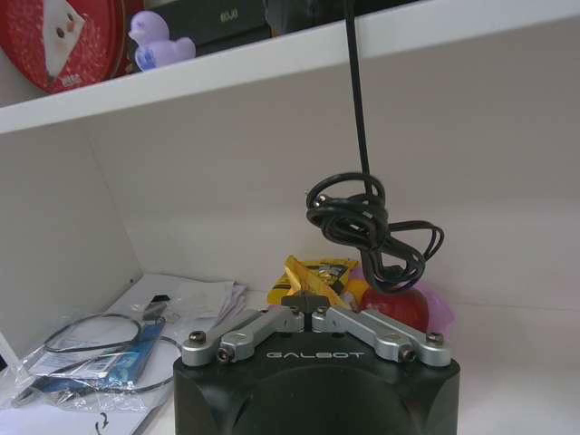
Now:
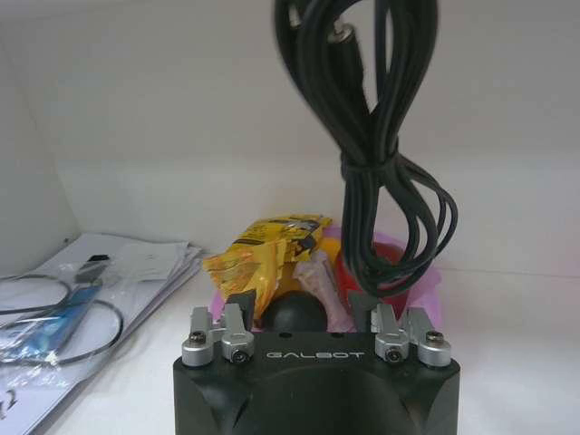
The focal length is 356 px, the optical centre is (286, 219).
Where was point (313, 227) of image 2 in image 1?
[340, 271]
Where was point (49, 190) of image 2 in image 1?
[118, 240]
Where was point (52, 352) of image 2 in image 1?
[131, 382]
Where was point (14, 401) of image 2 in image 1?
[107, 422]
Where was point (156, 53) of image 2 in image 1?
[203, 129]
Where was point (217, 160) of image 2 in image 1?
[256, 213]
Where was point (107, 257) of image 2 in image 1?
[167, 298]
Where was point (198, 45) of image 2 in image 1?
[238, 122]
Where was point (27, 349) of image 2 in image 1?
[112, 379]
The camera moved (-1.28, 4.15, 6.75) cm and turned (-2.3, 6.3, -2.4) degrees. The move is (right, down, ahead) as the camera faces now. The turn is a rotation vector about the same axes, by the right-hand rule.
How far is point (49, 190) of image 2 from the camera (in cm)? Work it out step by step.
Match in image 1: (118, 240)
Lens distortion: small
With the camera's turn undone = (118, 240) rotated by (2.3, -6.3, 2.4) degrees = (67, 218)
Disparity in y = 218 − 190 = 28 px
Pixels from centre = 218 − 219 = -1 px
Depth = (focal length × move down − pixels from centre × move ahead) / disparity = (356 × 4.15 − (-1) × 6.75) / 28 = (1477.4 − (-6.75)) / 28 = 1484.15 / 28 = 53.0 cm
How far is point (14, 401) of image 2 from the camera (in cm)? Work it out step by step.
Match in image 1: (107, 422)
Lens distortion: small
With the camera's turn undone = (107, 422) rotated by (2.3, -6.3, 2.4) degrees = (51, 407)
Disparity in x = 51 − 14 = 37 px
Pixels from centre = 51 − 286 = -235 px
Depth = (focal length × move right − pixels from centre × move ahead) / disparity = (356 × (-1.28) − (-235) × 6.75) / 37 = (-455.68 − (-1586.25)) / 37 = 1130.57 / 37 = 30.6 cm
